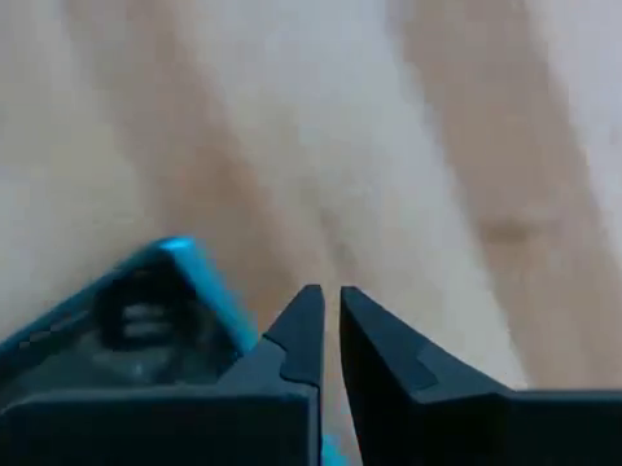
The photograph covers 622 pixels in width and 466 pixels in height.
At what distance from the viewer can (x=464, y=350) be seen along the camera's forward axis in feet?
0.459

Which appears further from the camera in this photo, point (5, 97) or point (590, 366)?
point (590, 366)

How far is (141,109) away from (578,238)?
14.5cm

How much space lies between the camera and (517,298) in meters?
0.140

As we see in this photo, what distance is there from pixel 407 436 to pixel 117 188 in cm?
10.6

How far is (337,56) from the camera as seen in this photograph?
12.6cm

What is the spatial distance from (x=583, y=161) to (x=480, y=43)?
0.168 feet

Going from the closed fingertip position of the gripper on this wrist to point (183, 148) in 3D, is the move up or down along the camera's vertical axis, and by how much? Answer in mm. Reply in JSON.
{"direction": "up", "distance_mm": 44}

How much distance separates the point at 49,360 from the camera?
0.121 metres

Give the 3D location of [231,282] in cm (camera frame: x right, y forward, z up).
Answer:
(-2.5, 13.0, -1.5)

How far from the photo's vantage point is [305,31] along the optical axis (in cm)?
12.5

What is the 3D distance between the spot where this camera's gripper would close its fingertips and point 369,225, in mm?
33

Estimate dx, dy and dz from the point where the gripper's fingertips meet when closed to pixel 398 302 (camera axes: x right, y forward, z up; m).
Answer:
(0.021, 0.026, -0.004)

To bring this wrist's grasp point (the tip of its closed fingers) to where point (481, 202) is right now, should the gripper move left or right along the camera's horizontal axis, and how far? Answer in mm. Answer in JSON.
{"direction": "right", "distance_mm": 47}

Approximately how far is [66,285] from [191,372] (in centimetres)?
4.6

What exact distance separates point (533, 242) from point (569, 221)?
0.014 m

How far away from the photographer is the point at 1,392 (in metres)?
0.121

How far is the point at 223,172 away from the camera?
12.7 centimetres

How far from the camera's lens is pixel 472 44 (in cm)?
13.0

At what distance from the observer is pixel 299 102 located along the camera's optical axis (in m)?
0.127

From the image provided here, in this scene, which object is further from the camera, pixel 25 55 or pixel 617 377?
pixel 617 377

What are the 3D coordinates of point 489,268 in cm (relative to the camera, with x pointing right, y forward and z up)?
(5.8, 13.8, -1.2)

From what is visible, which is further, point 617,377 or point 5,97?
point 617,377

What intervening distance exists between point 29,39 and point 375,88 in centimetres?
10.2

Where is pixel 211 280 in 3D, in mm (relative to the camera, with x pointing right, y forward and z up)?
(-30, 127, -14)
